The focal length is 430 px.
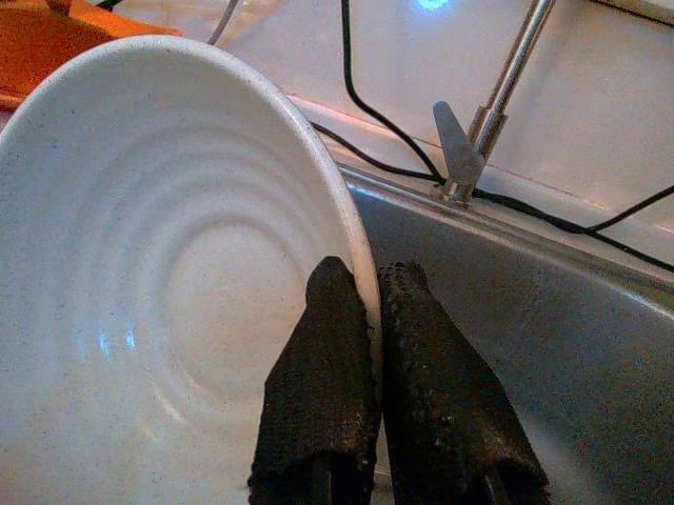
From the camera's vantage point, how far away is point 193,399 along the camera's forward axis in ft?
0.504

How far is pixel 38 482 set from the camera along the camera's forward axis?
0.463 ft

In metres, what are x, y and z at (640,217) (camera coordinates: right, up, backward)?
(0.315, 0.030, -0.436)

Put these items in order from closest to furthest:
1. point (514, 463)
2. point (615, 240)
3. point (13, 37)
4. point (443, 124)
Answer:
point (514, 463)
point (13, 37)
point (443, 124)
point (615, 240)

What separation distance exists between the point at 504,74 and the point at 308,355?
36.7cm

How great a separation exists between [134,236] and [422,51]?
35.2 cm

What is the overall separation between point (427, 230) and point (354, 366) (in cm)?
32.6

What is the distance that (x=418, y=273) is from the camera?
0.085 meters

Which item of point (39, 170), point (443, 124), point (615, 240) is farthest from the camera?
point (615, 240)

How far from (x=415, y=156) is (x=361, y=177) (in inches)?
2.78

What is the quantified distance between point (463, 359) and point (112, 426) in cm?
14.4

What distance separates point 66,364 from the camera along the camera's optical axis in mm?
157

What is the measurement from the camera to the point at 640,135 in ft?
1.335

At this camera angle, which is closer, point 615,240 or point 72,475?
point 72,475

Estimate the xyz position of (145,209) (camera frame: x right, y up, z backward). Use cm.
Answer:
(-7.1, 1.3, -15.6)

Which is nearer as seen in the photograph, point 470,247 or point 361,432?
point 361,432

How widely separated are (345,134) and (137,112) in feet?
1.078

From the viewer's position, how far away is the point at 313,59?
43.5 cm

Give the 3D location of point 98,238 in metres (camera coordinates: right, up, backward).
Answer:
(-0.091, 0.003, -0.159)

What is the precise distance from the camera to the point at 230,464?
0.138m

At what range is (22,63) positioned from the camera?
27.0cm

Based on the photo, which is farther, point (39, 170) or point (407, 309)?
point (39, 170)

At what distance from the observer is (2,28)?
0.252m
